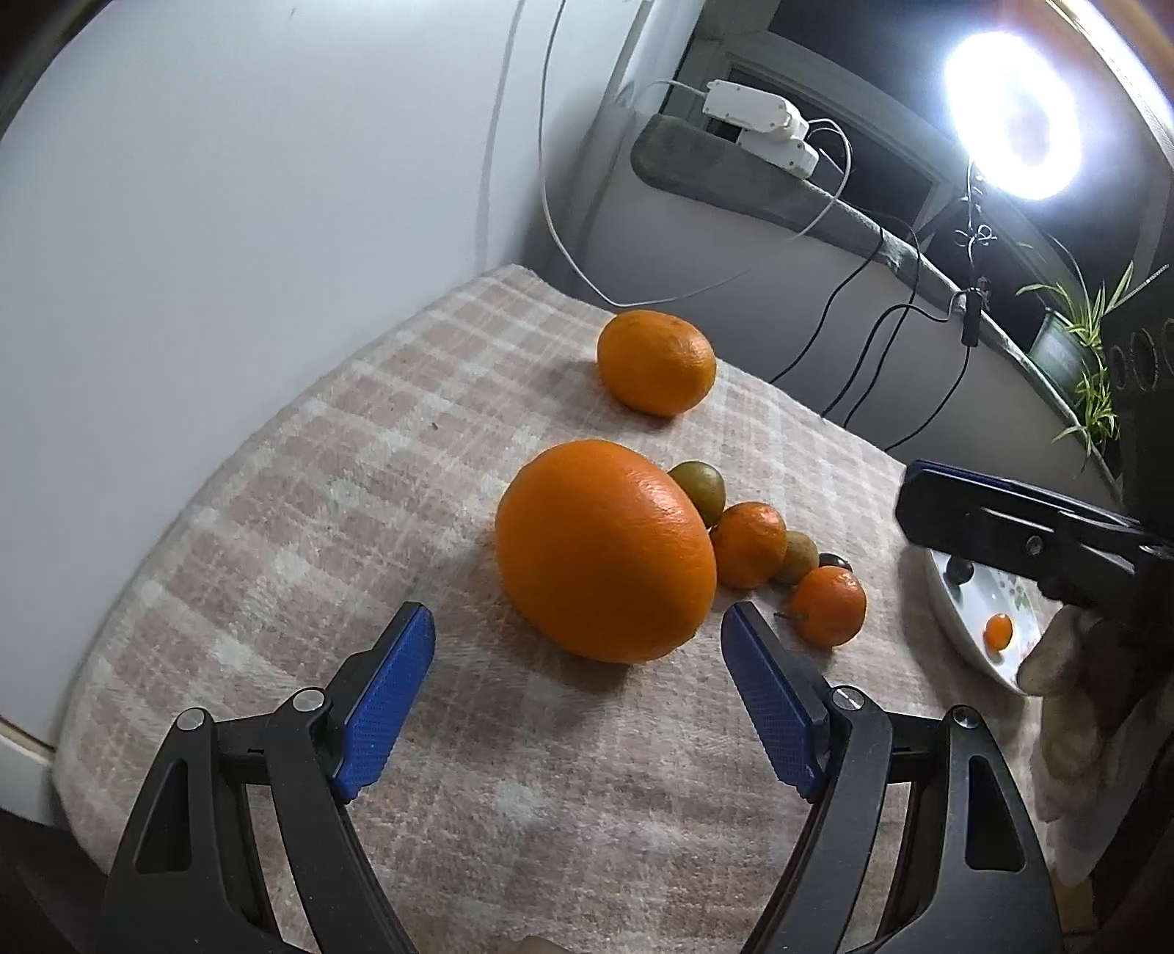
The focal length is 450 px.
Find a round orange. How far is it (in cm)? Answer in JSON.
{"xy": [605, 555], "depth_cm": 11.9}
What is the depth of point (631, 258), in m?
0.473
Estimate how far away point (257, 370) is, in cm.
15.9
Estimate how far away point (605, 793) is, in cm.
11.6
